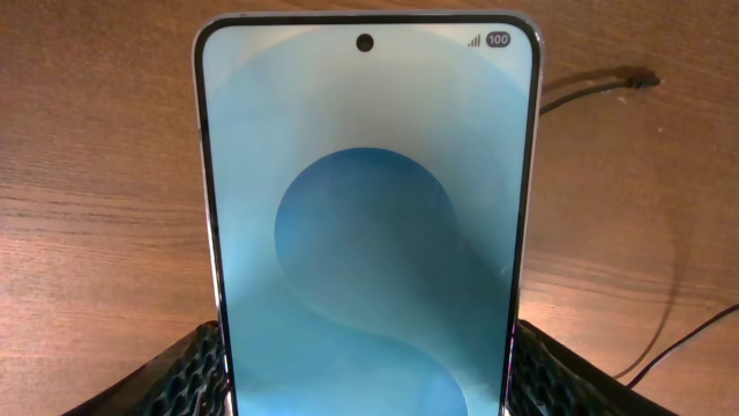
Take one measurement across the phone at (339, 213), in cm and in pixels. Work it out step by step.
Real size ≈ 6.9 cm
Opposite edges: (208, 213), (524, 213)
Size in the image = 524 - 208 = 316 px
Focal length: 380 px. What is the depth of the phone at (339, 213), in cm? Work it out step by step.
Depth = focal length · real size / size in the image = 380 · 6.9 / 316 = 8.3 cm
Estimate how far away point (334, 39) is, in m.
0.07
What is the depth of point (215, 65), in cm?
7.3
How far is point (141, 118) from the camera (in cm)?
23.8
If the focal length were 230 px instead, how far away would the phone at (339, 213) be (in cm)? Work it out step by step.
Depth = focal length · real size / size in the image = 230 · 6.9 / 316 = 5.0 cm
